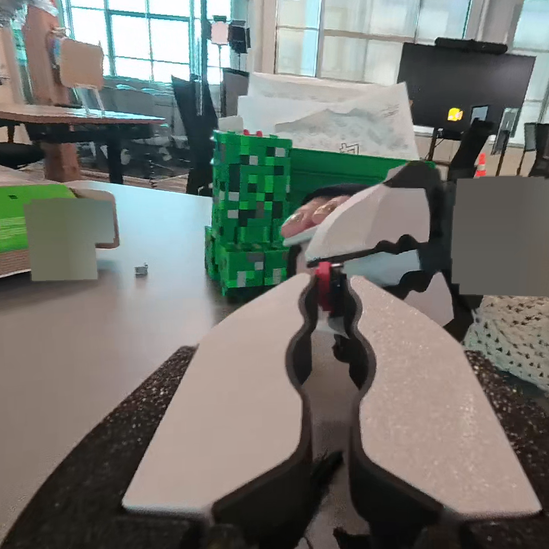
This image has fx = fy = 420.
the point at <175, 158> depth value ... 526 cm
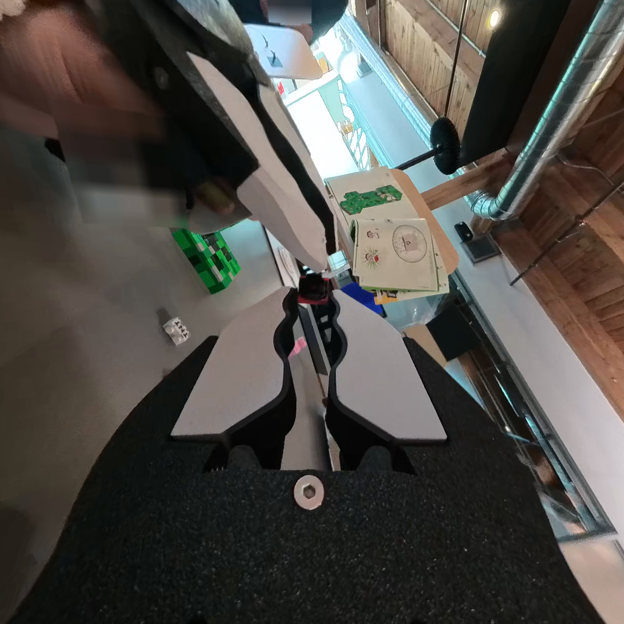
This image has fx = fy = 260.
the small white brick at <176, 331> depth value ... 18 cm
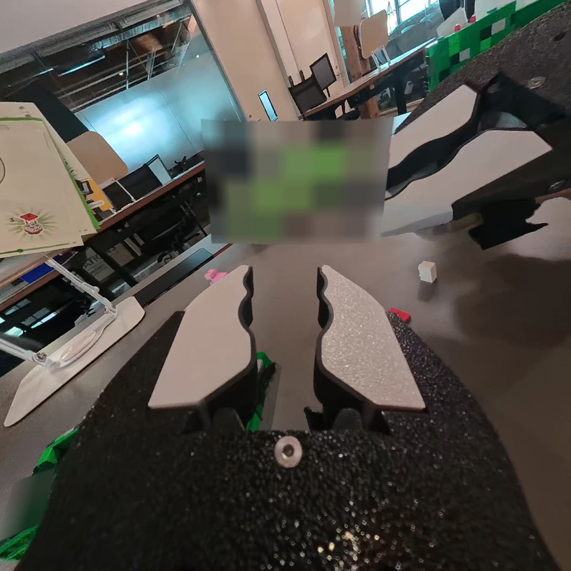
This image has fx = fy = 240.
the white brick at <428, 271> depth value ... 20 cm
